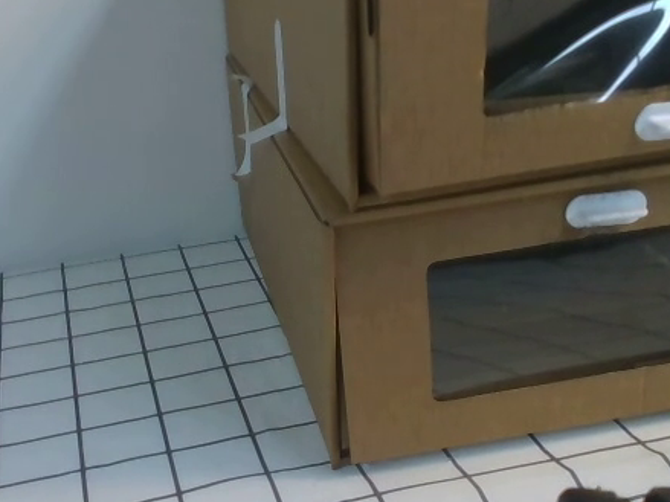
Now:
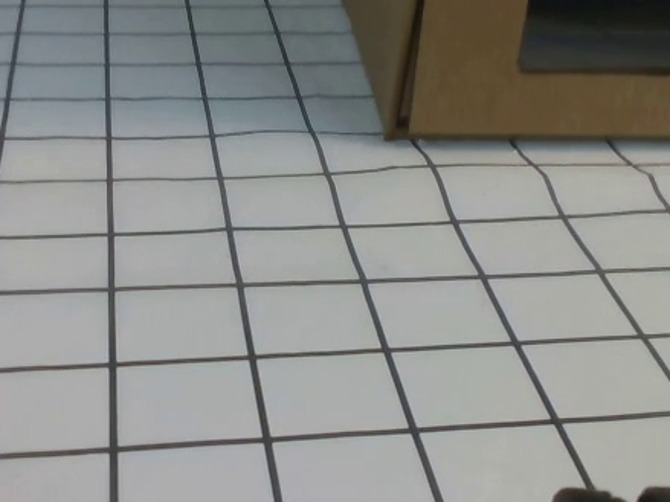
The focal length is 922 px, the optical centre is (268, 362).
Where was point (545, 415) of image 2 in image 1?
out of view
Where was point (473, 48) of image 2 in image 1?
[392, 390]
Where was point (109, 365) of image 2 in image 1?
out of view
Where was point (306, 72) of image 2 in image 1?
[255, 405]
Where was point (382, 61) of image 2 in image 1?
[318, 398]
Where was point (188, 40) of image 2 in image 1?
[148, 389]
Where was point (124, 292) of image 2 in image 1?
out of view
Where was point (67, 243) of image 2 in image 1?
out of view
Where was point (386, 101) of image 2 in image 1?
[328, 436]
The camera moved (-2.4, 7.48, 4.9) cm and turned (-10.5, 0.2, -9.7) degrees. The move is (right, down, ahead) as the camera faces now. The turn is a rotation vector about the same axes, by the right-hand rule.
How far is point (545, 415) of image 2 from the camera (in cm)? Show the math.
Match in image 1: out of view, so can't triangulate
Depth: about 29.8 cm
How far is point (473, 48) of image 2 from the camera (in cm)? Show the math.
Match in image 1: (392, 390)
Lens distortion: small
Without the rotation = (392, 390) rotated by (10.5, -0.2, 9.7) degrees = (398, 241)
Parallax in y = 241 - 48 = 193 px
Pixels from centre = 241 - 362 = -121 px
Depth = (focal length * move down - pixels from centre * move ahead) / parallax = (922 * 7.48 - (-121) * 4.9) / 193 = (6896.56 - (-592.9)) / 193 = 7489.46 / 193 = 38.8 cm
